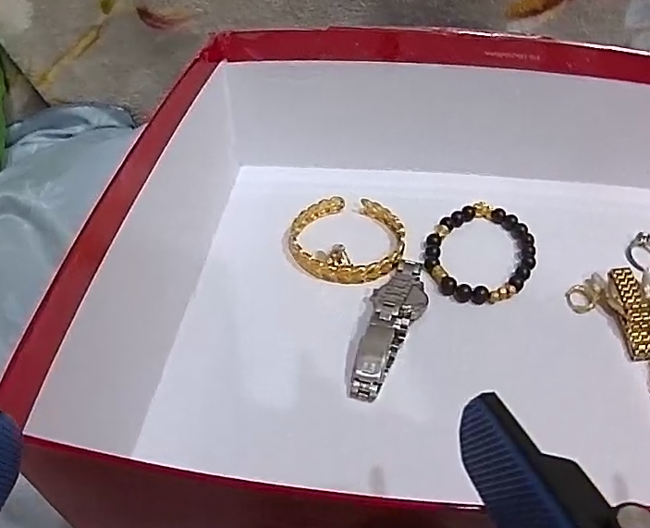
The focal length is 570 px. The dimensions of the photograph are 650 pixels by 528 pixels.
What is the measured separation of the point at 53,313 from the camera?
0.488 ft

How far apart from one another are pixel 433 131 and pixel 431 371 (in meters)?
0.147

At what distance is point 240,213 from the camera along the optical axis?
314 millimetres

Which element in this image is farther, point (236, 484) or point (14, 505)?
point (14, 505)

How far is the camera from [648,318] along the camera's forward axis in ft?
0.787

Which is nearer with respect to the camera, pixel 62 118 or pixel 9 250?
pixel 9 250

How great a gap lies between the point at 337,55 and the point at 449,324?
0.152 m

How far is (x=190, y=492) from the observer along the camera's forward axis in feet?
0.383

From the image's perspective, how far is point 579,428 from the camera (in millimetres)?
215

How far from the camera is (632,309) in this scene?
0.801 ft

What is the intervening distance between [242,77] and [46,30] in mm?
175

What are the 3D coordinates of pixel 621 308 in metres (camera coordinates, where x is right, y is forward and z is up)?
(0.144, 0.248, -0.022)

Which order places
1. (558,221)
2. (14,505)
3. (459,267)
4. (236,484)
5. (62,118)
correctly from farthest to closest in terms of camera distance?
(62,118), (558,221), (459,267), (14,505), (236,484)

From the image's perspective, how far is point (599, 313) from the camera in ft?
0.841

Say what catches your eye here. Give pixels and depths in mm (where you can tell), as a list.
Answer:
- gold cuff bracelet (332,235)
- black bead bracelet (480,252)
- silver watch (377,333): 245 mm

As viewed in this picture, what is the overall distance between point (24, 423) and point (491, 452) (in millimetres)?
115

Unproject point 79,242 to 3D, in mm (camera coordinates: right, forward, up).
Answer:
(-76, 165, 6)

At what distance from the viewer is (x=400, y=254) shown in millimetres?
281
